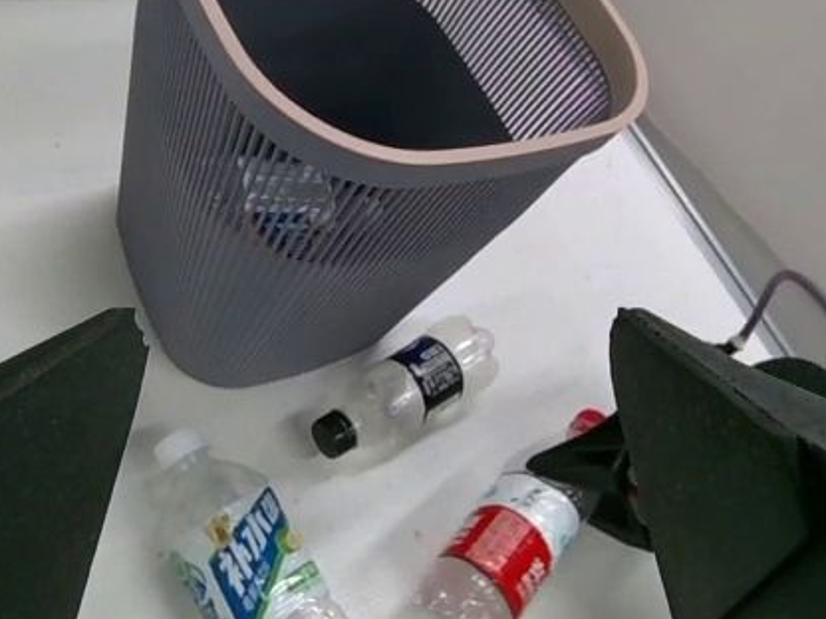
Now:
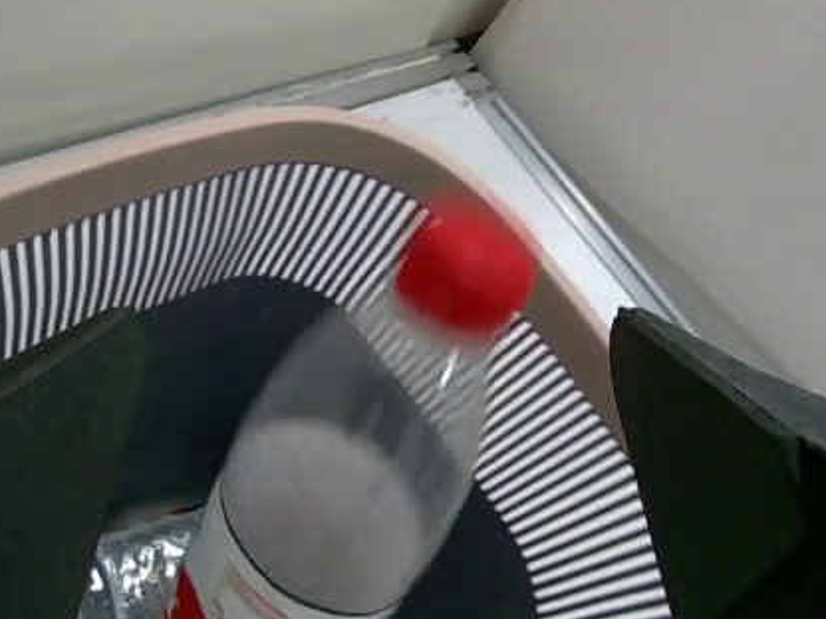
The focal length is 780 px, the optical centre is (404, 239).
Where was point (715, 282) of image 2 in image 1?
[722, 177]
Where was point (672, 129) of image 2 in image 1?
[699, 46]
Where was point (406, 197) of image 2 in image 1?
out of view
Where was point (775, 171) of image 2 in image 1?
[777, 77]
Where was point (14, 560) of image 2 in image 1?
on the gripper
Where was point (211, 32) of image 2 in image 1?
out of view
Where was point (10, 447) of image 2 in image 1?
on the gripper
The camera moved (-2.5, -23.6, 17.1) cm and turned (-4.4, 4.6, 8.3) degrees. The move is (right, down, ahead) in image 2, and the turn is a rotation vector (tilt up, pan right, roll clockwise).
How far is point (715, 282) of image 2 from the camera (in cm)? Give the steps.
In image 1: (722, 177)
Lens distortion: small
Without the rotation = (722, 177) rotated by (4.4, -4.6, -8.3) degrees = (638, 79)
Shift in y = 79 − 282 = -203 px
Pixels from centre = 79 − 239 = -160 px
Depth = (focal length × move down − pixels from centre × move ahead) / shift = (780 × (-23.6) − (-160) × 17.1) / (-203) = (-18408 − (-2736)) / (-203) = -15672 / (-203) = 77.2 cm
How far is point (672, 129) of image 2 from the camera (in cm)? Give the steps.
In image 1: (699, 46)
Lens distortion: small
Without the rotation = (699, 46) rotated by (4.4, -4.6, -8.3) degrees = (601, -49)
Shift in y = -49 − 129 = -178 px
Pixels from centre = -49 − 239 = -288 px
Depth = (focal length × move down − pixels from centre × move ahead) / shift = (780 × (-23.6) − (-288) × 17.1) / (-178) = (-18408 − (-4924.8)) / (-178) = -13483.2 / (-178) = 75.7 cm
